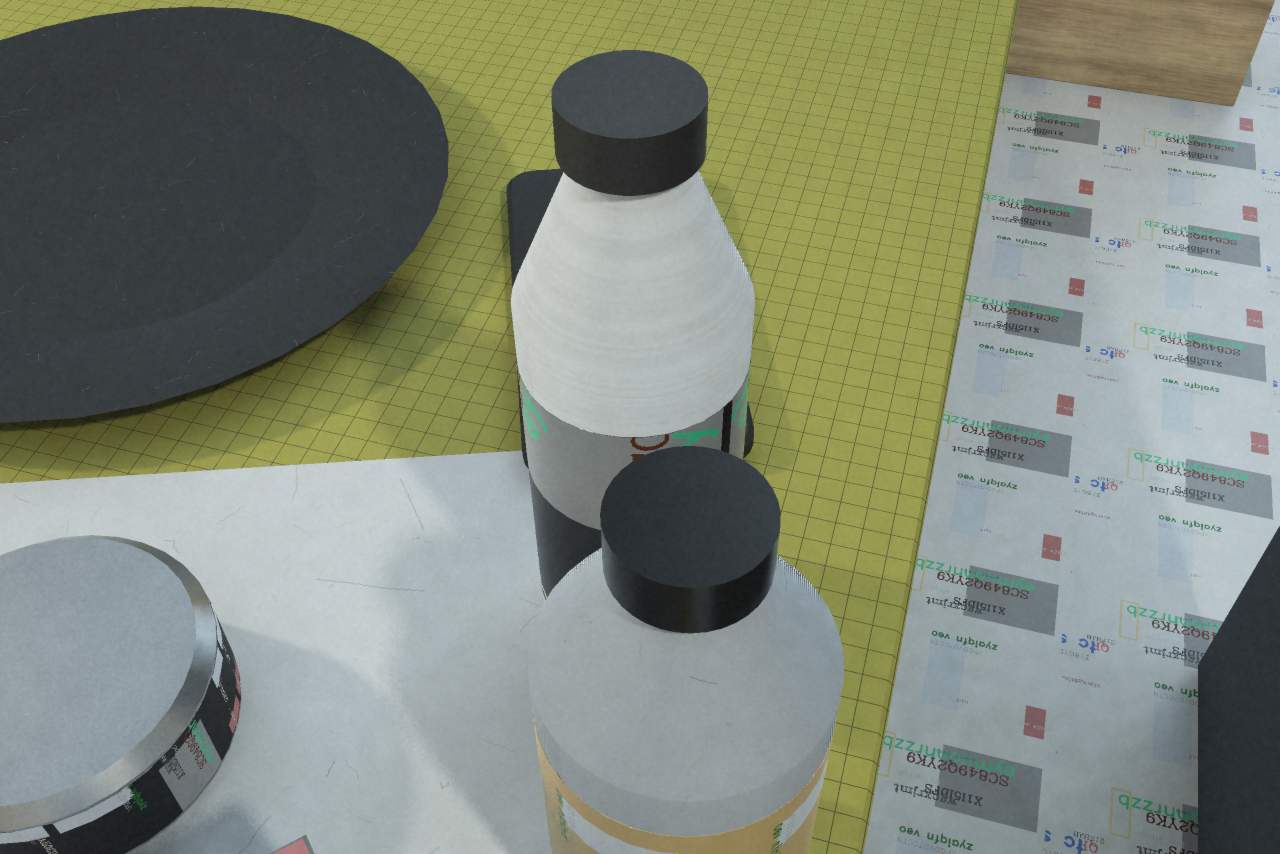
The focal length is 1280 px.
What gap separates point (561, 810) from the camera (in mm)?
255

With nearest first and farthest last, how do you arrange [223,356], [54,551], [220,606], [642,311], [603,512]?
[603,512]
[642,311]
[54,551]
[220,606]
[223,356]

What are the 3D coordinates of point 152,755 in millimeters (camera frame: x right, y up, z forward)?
(-115, -78, 304)

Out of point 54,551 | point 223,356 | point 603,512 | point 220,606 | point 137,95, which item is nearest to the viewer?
point 603,512

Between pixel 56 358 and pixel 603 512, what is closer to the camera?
pixel 603 512

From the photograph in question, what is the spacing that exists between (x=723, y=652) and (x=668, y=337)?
0.238ft

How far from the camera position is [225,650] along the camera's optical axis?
33.6 centimetres

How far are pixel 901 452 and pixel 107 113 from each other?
0.357 m

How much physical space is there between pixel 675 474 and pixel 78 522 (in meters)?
0.249

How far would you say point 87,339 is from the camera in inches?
17.32

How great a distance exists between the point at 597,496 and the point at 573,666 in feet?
0.232

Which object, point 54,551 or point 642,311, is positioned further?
point 54,551

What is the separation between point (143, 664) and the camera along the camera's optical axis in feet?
1.042

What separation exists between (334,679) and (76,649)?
6.7 centimetres

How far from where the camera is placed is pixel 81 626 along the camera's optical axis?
1.067 feet

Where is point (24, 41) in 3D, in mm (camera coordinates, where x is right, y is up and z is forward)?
(-263, 165, 549)

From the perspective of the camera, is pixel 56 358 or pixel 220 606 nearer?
pixel 220 606

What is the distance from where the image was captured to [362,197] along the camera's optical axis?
484mm

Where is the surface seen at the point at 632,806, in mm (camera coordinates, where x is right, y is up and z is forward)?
(-1, -68, 230)

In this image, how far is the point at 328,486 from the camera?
1.316 ft

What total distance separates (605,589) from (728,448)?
81 mm

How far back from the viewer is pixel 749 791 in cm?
22.6

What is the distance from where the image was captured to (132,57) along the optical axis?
0.549 m
